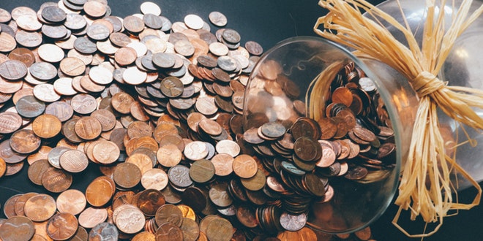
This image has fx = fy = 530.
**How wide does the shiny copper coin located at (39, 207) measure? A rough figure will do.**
0.02 m

